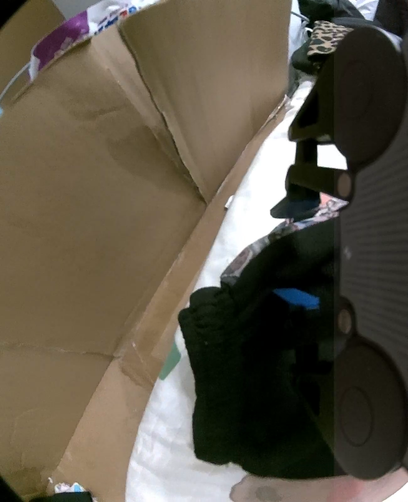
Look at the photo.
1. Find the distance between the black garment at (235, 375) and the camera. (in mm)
148 mm
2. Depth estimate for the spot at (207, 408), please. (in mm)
143 mm
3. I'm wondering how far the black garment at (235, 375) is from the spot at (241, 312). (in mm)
49 mm
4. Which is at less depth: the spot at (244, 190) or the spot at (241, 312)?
the spot at (241, 312)
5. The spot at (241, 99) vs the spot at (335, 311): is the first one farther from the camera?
yes
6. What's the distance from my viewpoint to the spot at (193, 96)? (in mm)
133 mm
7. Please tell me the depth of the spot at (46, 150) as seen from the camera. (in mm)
90 mm
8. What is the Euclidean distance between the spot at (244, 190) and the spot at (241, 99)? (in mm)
98 mm
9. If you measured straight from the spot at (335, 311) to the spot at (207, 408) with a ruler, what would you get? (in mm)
131 mm
